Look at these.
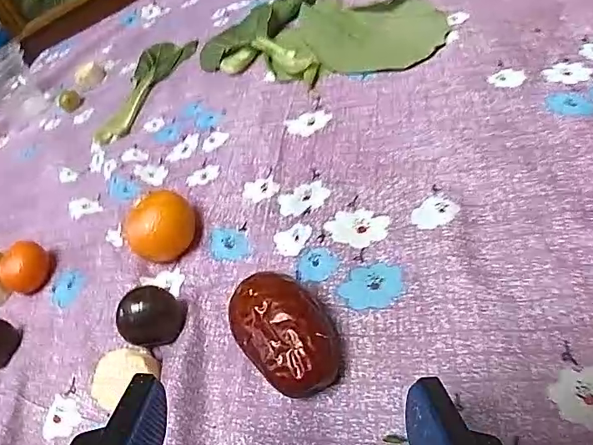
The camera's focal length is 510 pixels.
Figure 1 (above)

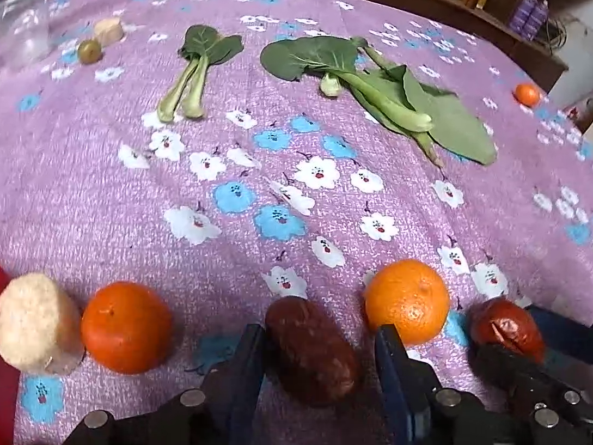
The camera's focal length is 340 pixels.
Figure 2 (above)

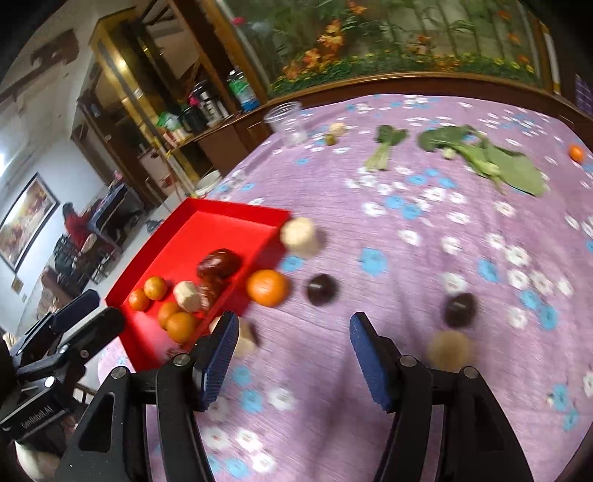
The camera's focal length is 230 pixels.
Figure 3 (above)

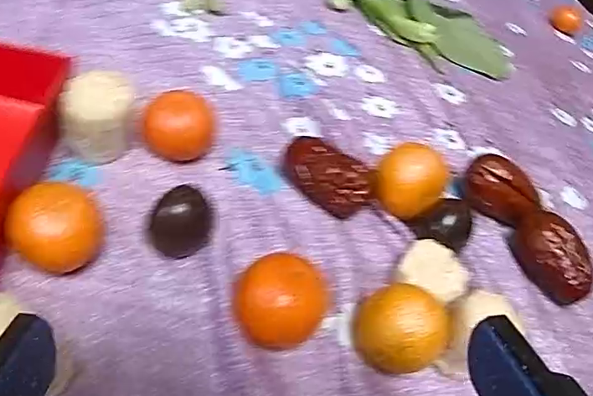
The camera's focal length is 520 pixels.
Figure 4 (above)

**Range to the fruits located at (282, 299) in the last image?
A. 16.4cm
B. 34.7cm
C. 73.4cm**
A. 16.4cm

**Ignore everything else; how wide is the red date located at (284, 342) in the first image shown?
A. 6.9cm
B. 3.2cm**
B. 3.2cm

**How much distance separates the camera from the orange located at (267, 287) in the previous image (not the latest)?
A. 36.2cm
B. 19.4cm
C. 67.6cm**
B. 19.4cm

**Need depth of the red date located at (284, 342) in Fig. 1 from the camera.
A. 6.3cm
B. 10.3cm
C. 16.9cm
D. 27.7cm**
C. 16.9cm

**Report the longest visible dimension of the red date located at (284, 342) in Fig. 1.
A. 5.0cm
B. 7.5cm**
A. 5.0cm

